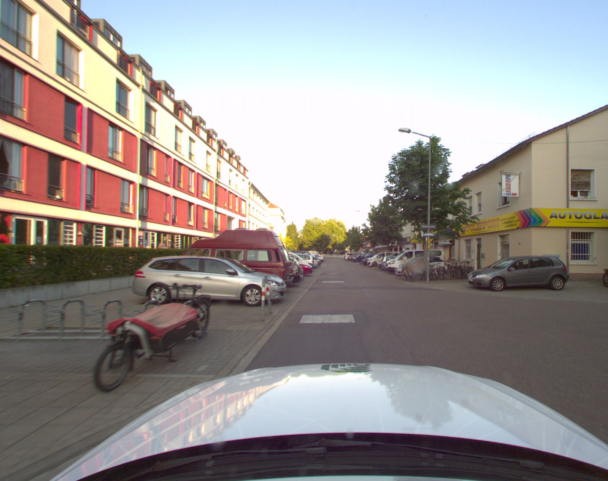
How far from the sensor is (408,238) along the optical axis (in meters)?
42.7

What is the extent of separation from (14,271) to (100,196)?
13959mm

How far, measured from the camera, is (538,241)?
15283mm

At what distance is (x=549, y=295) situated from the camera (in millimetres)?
10825

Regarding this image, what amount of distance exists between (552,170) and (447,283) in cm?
861

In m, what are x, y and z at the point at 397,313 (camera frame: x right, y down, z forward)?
(2.52, 1.92, 7.72)

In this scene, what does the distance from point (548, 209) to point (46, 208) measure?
2720cm

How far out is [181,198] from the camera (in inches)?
1263

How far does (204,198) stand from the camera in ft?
123

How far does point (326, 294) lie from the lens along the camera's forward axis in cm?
1208

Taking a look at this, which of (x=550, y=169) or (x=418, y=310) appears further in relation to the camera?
(x=550, y=169)

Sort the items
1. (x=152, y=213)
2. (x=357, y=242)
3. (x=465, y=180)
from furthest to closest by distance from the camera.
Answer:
(x=357, y=242) > (x=152, y=213) > (x=465, y=180)

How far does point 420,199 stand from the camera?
19462 millimetres

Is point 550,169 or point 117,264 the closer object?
point 117,264

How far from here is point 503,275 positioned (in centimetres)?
1212

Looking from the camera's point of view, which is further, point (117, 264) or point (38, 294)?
point (117, 264)

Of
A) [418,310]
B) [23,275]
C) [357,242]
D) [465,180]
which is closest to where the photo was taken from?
[418,310]

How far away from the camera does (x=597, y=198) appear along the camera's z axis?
49.1ft

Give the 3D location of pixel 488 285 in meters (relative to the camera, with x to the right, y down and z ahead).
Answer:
(8.14, 1.95, 12.27)

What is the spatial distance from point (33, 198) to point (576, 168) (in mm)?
28939

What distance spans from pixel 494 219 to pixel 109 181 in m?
26.4

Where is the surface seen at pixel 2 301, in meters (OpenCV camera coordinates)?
(-7.62, 1.55, 8.81)

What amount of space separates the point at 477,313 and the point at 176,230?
95.3 ft
